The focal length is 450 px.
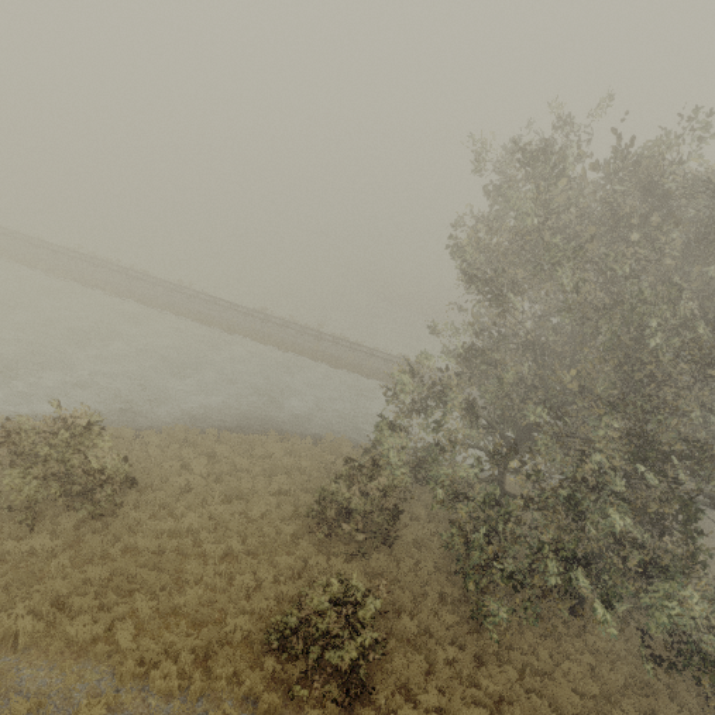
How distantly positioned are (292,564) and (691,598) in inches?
427

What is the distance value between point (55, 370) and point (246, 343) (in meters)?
12.4

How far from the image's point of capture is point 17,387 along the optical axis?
19120 mm

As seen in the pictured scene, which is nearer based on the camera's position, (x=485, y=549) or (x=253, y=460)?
(x=485, y=549)

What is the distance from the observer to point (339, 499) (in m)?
14.9

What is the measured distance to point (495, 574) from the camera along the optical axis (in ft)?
42.2

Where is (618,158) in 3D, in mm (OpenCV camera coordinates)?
(6702, -5075, 11426)

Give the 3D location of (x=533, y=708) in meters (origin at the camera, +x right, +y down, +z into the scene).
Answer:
(4.81, 9.56, 11.62)

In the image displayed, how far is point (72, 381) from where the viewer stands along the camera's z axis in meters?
20.8

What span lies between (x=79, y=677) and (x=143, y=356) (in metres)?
18.2

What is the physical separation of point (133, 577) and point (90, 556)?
129 centimetres

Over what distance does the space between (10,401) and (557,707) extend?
21385 mm

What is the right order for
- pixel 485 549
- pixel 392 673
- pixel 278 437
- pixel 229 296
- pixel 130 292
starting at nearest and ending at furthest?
pixel 392 673, pixel 485 549, pixel 278 437, pixel 130 292, pixel 229 296

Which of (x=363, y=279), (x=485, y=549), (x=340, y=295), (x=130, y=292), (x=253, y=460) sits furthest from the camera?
(x=363, y=279)

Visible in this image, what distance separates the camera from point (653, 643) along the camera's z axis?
14726mm

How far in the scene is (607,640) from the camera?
14373mm

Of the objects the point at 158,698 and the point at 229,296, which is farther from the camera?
the point at 229,296

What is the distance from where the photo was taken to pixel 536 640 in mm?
13875

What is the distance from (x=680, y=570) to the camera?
1136 centimetres

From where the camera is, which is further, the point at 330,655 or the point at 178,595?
the point at 178,595
